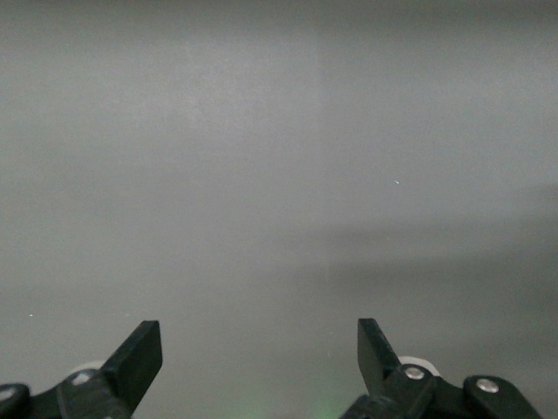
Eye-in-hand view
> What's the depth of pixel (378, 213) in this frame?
23.0 inches
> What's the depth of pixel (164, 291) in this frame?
24.5 inches
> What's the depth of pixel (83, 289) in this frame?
24.6 inches
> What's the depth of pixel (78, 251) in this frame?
24.1 inches
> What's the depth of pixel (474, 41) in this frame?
20.9 inches
